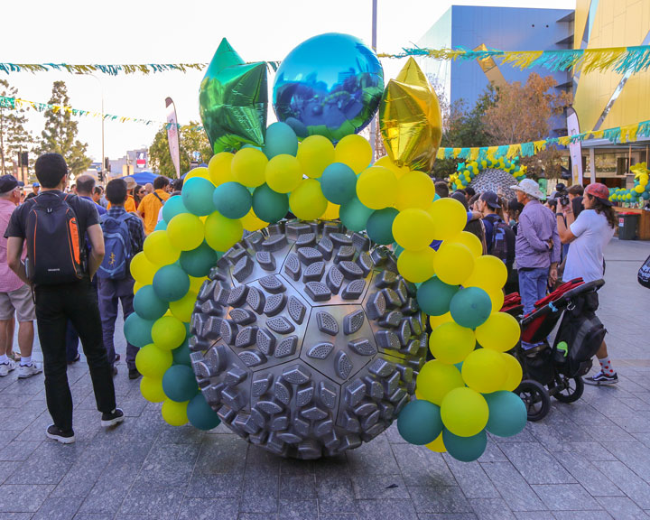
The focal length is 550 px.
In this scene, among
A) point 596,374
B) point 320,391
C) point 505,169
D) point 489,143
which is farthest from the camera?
point 489,143

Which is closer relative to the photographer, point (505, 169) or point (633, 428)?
point (633, 428)

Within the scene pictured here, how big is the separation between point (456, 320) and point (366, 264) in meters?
0.63

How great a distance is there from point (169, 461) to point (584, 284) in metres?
3.67

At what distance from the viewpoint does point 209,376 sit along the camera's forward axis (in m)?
3.33

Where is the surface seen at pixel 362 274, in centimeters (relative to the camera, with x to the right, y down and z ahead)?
(22, 9, 323)

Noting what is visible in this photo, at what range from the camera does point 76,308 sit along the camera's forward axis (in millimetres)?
4109

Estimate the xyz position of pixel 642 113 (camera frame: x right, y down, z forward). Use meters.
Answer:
(14.69, -6.79, 25.47)

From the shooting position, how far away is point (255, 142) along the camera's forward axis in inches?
135

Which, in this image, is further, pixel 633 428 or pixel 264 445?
pixel 633 428

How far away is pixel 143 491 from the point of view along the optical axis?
3.41 meters

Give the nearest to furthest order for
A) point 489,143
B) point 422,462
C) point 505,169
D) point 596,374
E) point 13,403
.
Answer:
point 422,462 < point 13,403 < point 596,374 < point 505,169 < point 489,143

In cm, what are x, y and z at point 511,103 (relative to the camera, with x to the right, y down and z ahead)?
(1158, -973, 3416)

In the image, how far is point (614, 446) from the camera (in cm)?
415

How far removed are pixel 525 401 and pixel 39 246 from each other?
4048mm

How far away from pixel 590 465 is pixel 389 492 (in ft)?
4.96

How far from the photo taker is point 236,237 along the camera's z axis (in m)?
3.60

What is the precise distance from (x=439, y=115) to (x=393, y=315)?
1299 millimetres

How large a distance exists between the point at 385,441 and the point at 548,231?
363 cm

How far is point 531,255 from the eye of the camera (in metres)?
6.56

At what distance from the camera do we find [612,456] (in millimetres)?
3990

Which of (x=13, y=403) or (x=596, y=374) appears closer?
(x=13, y=403)

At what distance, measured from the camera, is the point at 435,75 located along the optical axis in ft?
168
